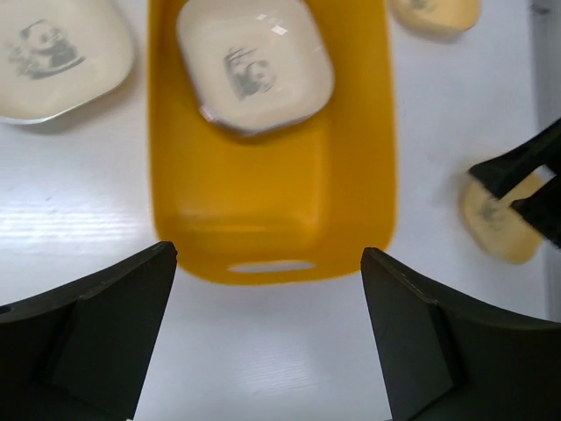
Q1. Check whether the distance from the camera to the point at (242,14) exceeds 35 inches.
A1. no

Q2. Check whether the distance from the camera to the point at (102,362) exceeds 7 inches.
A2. no

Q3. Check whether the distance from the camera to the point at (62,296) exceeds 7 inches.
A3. no

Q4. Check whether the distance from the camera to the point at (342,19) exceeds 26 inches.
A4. no

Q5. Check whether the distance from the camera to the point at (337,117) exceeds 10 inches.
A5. yes

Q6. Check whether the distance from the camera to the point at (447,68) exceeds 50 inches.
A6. no

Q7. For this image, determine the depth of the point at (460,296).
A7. approx. 3.6 inches

